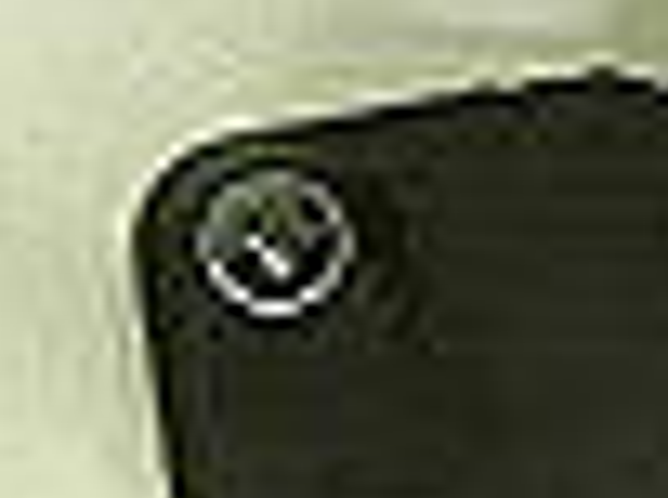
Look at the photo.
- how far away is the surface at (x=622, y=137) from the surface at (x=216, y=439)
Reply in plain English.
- 19.9 centimeters
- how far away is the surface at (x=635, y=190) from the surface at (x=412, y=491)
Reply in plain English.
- 15.0 centimeters
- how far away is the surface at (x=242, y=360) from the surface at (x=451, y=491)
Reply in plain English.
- 9.0 centimeters
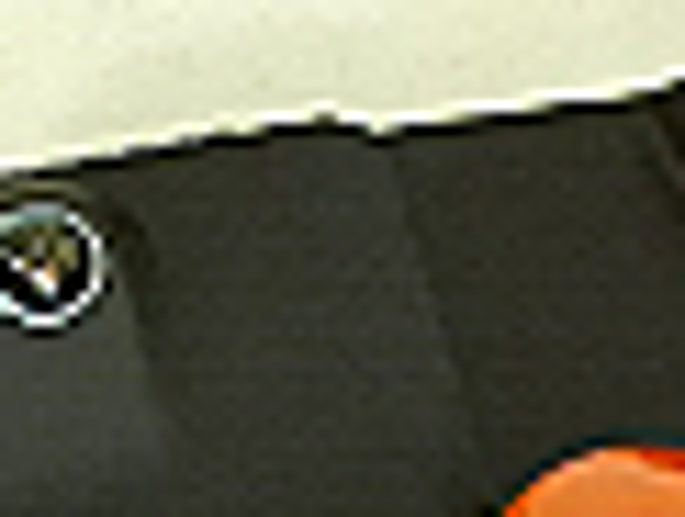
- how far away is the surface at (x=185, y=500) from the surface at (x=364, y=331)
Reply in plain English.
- 11.0 centimeters
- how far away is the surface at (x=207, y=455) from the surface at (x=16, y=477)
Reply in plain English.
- 7.8 centimeters
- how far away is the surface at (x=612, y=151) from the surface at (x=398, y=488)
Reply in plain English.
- 25.7 centimeters
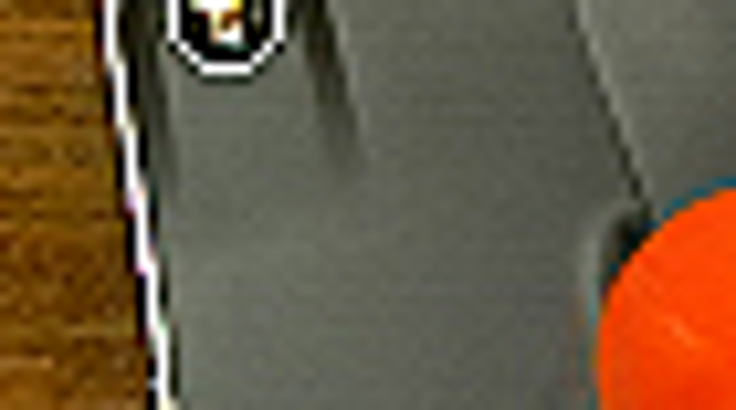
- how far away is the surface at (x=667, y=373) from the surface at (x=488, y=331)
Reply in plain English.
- 27.7 centimeters
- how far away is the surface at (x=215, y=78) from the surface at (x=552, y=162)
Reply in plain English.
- 16.0 centimeters
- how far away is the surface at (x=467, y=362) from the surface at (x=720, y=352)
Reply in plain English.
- 28.4 centimeters
